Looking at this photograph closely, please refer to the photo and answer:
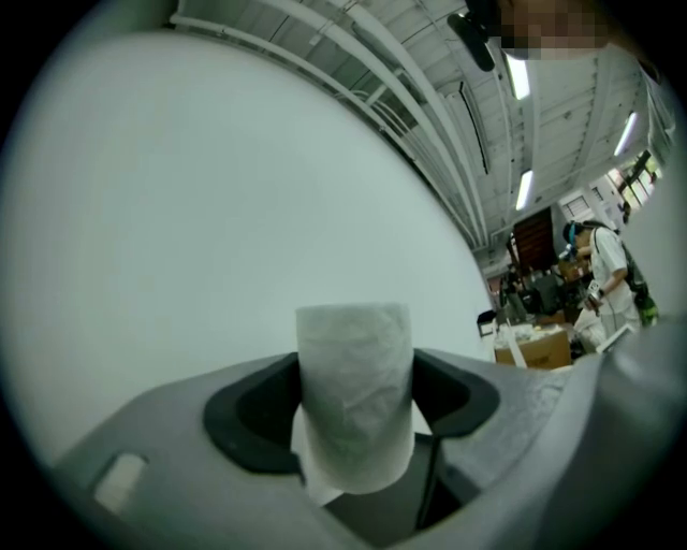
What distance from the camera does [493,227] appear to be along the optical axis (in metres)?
3.549

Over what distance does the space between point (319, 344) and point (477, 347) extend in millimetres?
1160

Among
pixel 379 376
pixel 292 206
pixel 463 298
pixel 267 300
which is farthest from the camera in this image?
pixel 463 298

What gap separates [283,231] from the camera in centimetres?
20.0

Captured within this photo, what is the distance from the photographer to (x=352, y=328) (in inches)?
3.15

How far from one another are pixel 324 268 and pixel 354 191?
0.254 meters

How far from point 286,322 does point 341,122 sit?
873mm

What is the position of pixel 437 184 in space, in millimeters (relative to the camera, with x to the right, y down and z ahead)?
(1145, -1139, 1760)

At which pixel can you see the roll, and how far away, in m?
(354,364), 0.083 m

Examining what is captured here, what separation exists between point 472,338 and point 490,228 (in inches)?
181.52

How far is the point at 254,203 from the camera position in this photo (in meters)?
0.182

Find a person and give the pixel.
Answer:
(601, 269)

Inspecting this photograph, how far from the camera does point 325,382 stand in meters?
0.087

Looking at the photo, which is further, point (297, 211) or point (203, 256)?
point (297, 211)

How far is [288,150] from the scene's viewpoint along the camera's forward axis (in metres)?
0.265

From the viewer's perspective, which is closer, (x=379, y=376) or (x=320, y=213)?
(x=379, y=376)

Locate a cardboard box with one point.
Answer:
(536, 345)

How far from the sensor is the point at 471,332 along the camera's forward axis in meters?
0.779

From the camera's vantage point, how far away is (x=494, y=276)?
4.652 m

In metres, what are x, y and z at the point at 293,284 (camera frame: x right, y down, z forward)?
(-0.063, 0.013, 0.184)
